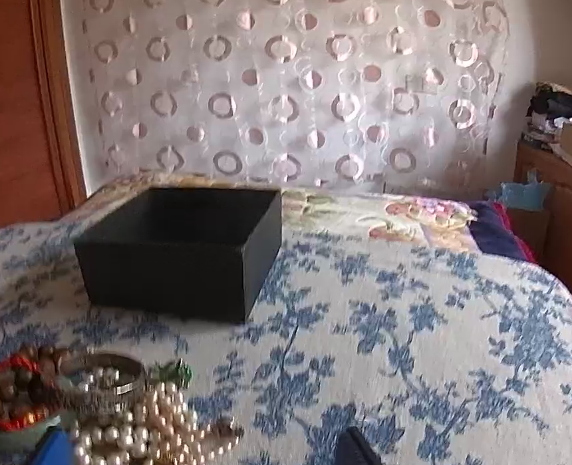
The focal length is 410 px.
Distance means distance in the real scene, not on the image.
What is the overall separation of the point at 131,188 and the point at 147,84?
99.3 cm

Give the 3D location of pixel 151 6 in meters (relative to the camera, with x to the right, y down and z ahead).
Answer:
(-0.641, -1.285, 1.928)

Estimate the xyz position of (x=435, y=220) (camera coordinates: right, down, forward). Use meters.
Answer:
(0.497, -0.059, 1.301)

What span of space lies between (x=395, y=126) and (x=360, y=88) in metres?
0.26

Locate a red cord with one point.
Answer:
(13, 395)

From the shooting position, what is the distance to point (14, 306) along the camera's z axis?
286 millimetres

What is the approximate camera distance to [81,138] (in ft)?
7.37

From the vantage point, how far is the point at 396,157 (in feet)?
6.96

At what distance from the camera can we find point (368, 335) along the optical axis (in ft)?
0.86

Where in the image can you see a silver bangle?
(106, 382)

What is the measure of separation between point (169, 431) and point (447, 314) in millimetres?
216

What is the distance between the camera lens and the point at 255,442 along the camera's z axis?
180mm

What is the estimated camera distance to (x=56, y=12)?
6.052 ft

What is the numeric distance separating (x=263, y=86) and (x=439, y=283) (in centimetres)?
192.7

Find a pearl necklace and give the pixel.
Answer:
(159,445)

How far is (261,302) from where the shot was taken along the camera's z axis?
296 millimetres

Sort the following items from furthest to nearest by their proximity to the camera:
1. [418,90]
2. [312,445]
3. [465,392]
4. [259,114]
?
[259,114] > [418,90] > [465,392] > [312,445]

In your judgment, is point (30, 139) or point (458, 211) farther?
point (458, 211)

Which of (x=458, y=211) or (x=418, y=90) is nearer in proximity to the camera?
(x=458, y=211)

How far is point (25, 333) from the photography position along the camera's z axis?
0.25 m
